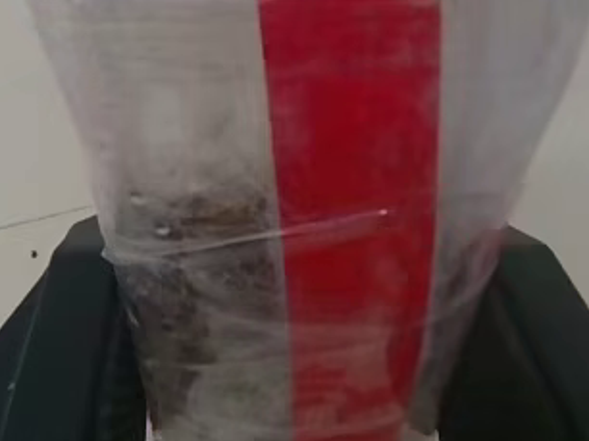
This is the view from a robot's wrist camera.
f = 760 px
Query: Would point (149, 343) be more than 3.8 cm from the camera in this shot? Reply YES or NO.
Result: YES.
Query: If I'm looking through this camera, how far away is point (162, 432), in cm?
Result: 7.7
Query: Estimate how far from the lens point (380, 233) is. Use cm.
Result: 6.2
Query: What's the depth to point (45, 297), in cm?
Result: 6.7
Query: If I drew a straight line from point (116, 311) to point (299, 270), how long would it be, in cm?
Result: 1.8
